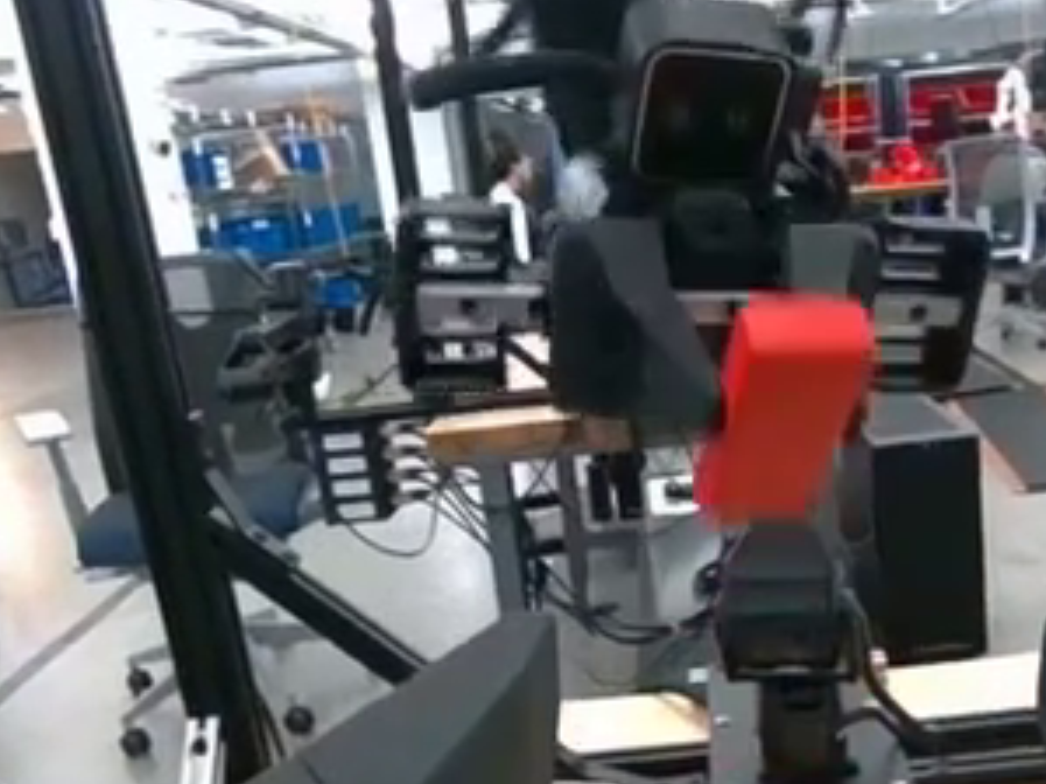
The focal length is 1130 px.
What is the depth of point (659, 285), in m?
0.331
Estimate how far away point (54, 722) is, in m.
2.708
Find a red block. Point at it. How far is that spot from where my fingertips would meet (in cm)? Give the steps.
Where the fingertips would meet: at (796, 673), depth ≈ 10.9 cm
Red block: at (799, 355), depth ≈ 27.5 cm
Forward = object depth − fingertip depth = 27.5 − 10.9 = 16.6 cm
Right of the fingertips ≈ 1.7 cm
Down from the fingertips ≈ -4.9 cm
Total distance = √(forward² + right² + down²) = √(16.6² + 1.7² + (-4.9)²) = 17.4 cm
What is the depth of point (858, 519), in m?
2.491
